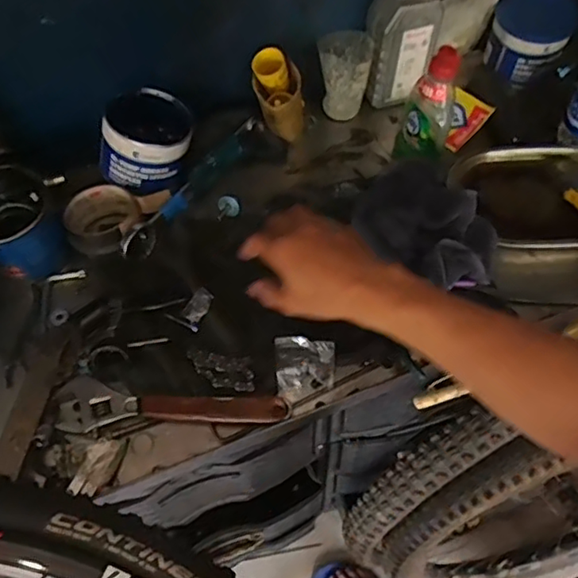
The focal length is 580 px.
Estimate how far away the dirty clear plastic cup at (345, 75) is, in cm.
76.9
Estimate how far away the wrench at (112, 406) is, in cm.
58.7
